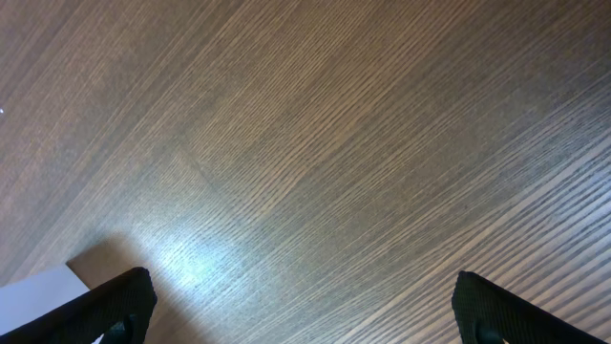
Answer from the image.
- How much is the distance from point <167, 178> to point <22, 162>?
A) 99 mm
B) 180 mm
C) 54 mm
- B
- How much is the distance from point <418, 297> to point <137, 115>?
A) 119 mm
B) 292 mm
C) 186 mm
- B
- How much is the distance from point <294, 176> to point <28, 36>?
A) 309 mm
B) 141 mm
- A
- Say the depth of point <294, 176>.
A) 149 mm
B) 257 mm
- B
- Determine whether point <137, 115> or point <418, 297> is closer to the camera.
A) point <418, 297>
B) point <137, 115>
- A
- How far away from the viewer does point <28, 36> sit?
A) 310 mm
B) 497 mm
- A
- How far into the scene is point <22, 162>, counting from the camera?
A) 328 mm
B) 648 mm
C) 2526 mm
D) 1279 mm
- A
